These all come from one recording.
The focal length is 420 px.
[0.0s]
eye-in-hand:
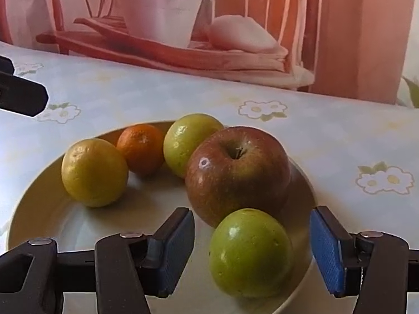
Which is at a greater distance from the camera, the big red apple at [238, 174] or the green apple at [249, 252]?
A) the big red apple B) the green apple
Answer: A) the big red apple
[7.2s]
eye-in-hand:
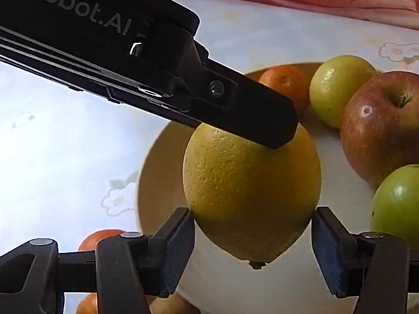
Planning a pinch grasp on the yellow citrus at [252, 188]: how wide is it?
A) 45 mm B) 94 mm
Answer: A) 45 mm
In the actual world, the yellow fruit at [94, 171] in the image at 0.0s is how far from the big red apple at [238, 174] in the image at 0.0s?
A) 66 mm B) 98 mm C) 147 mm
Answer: B) 98 mm
